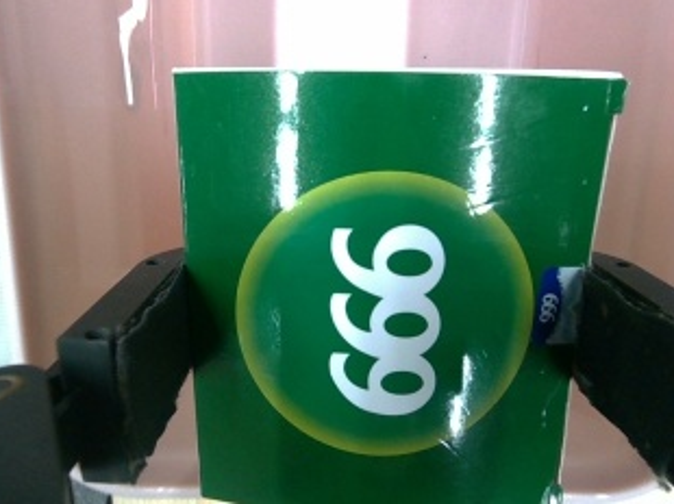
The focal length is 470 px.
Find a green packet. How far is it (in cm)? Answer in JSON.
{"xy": [392, 190], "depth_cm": 7.9}
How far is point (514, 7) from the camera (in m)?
0.204
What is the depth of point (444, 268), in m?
0.082
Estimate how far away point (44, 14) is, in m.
0.204
